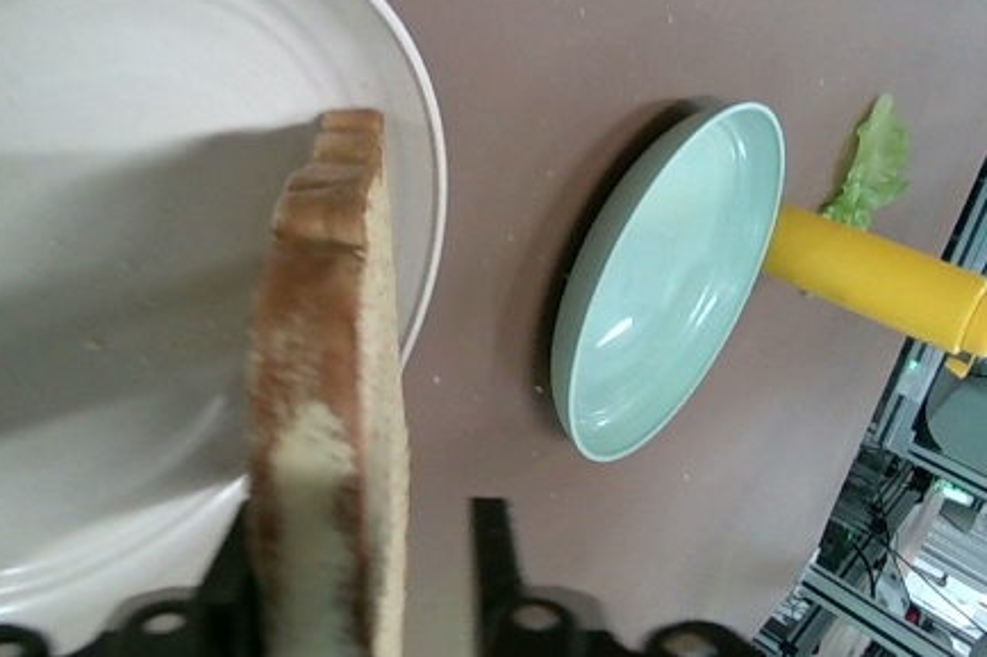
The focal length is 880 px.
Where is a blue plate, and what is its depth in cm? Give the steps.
Position in the image: (674, 251)
Edge pixels: (578, 446), (749, 103)
Size in the image = √((749 - 578)² + (446 - 103)²) = 383 px
Actual size ≈ 19.5 cm
Depth = focal length × actual size / size in the image = 880 × 19.5 / 383 = 44.8 cm
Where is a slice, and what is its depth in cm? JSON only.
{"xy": [328, 433], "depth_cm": 12.6}
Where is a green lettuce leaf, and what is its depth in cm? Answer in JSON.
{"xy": [874, 183], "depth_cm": 73.5}
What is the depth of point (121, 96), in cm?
20.5
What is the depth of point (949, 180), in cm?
110.9
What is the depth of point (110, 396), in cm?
23.6
